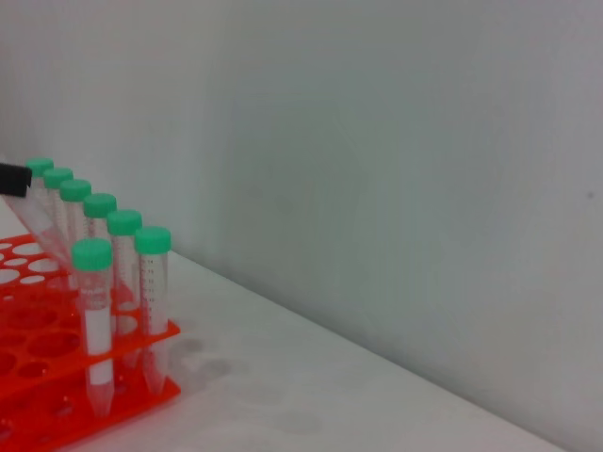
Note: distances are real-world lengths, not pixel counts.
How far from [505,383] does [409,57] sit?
0.777 ft

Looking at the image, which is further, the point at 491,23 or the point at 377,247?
the point at 377,247

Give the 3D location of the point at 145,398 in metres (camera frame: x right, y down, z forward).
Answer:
(-0.108, 0.114, 0.382)

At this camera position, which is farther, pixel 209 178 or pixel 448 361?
pixel 209 178

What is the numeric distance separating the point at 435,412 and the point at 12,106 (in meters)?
0.657

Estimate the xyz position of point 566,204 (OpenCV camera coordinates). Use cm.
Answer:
(15.6, -1.4, 34.6)

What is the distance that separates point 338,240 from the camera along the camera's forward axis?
0.469 metres

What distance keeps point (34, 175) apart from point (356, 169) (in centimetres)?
25.3

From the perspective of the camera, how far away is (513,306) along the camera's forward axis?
15.20 inches

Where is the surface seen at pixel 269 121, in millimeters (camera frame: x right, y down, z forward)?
(-32, -90, 479)

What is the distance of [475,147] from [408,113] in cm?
5.3

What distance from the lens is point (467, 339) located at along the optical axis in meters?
0.416

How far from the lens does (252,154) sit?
0.505 meters

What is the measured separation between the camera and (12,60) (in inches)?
28.42

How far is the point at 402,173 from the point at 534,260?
4.20 inches

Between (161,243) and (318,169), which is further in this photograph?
(318,169)

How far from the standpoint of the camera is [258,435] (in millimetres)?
371

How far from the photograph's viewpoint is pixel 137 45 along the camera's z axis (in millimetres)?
563

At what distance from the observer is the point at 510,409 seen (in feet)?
1.348

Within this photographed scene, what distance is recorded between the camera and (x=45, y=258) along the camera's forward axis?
18.62 inches

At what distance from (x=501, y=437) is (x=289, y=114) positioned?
0.285 meters

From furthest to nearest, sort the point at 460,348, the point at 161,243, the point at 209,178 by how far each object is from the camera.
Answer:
the point at 209,178
the point at 460,348
the point at 161,243

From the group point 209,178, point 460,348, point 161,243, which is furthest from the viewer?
point 209,178
